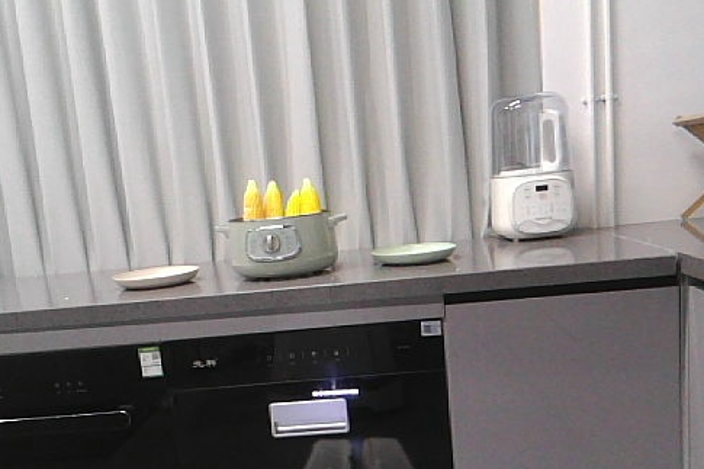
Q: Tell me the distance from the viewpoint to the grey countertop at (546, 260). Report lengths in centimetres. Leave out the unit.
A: 147.8
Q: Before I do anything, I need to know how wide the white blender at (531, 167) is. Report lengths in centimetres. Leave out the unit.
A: 20.4
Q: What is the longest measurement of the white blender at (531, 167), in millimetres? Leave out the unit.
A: 360
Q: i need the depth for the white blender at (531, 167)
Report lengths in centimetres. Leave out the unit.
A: 184.1
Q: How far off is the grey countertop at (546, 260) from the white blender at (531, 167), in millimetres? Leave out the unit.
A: 453
